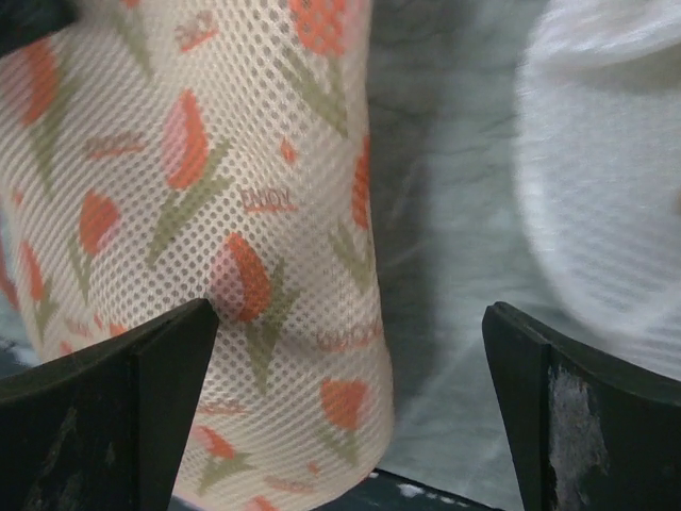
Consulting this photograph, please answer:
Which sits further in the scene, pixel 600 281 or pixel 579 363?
pixel 600 281

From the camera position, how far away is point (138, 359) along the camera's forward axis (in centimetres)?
10.1

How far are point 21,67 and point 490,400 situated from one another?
8.06 inches

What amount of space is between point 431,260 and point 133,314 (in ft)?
0.342

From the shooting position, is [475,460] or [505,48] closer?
[505,48]

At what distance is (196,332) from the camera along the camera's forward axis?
13.4cm

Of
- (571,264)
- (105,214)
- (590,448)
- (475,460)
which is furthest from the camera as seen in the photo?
(475,460)

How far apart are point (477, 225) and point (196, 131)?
0.096 metres

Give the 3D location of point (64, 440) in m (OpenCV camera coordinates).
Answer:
(-0.045, 0.030, 0.077)

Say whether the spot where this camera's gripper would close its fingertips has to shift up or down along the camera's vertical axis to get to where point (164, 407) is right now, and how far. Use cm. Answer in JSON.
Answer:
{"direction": "down", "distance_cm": 1.9}

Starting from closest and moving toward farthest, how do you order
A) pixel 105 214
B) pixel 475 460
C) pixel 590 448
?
pixel 590 448, pixel 105 214, pixel 475 460

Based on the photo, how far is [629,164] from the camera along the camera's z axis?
12.1 centimetres

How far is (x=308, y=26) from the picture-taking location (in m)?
0.110

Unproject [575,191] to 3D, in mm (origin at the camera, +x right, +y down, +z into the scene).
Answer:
(66, -18, 125)

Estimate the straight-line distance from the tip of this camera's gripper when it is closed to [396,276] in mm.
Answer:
35

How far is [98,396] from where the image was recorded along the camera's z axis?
0.285ft

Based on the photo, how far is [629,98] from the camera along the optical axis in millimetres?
114

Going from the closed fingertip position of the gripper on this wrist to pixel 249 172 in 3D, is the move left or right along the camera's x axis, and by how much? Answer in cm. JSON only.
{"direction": "left", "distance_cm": 2.8}

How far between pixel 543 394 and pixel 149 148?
13.0 cm

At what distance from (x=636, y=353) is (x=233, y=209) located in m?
0.131

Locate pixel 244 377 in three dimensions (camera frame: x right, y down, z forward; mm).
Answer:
(-31, 40, 152)

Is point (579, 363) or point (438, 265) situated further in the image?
point (438, 265)

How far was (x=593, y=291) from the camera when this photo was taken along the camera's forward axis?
0.441 ft

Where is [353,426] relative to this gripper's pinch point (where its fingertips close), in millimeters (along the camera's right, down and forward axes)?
(2, 39, 6)

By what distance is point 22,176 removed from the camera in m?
0.165

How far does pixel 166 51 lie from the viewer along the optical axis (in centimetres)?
13.5

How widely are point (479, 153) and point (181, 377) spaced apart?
112mm
